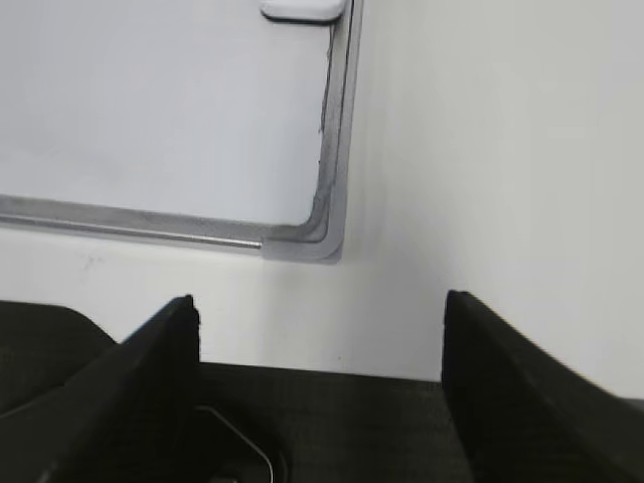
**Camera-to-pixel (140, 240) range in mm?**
295mm

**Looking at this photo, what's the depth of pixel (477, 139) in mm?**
322mm

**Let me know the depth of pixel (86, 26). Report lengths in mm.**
324mm

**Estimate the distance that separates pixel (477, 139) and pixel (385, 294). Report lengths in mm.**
118mm

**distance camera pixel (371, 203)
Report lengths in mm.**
309mm

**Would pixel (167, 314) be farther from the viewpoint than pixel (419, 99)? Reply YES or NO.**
NO

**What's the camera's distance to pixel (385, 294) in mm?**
295mm

